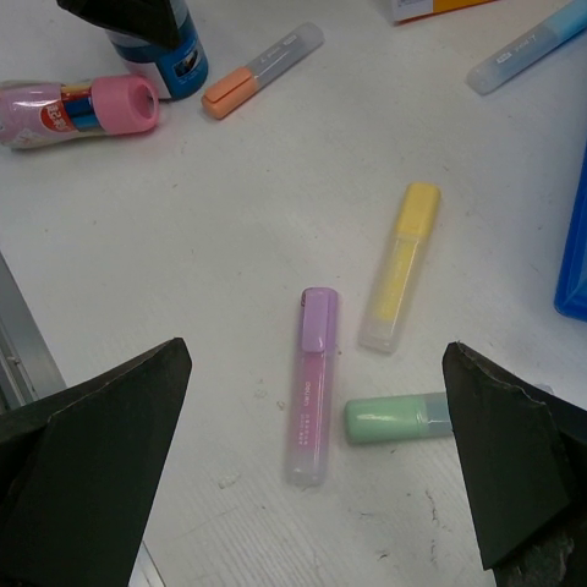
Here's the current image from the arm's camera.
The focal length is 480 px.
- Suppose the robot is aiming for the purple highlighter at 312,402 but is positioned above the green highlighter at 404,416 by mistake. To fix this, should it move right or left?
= left
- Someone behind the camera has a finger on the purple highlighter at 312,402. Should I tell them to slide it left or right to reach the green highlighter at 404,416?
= right
